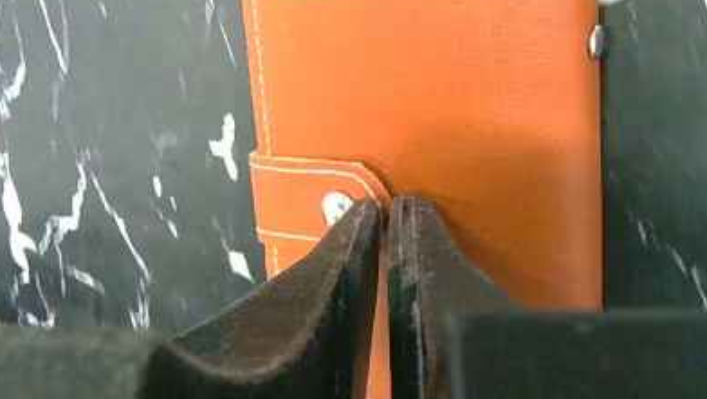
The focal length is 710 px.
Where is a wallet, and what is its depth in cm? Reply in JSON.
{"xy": [440, 80], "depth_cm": 14.0}
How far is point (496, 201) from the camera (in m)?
0.143
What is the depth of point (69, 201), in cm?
22.5
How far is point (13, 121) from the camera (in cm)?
22.7
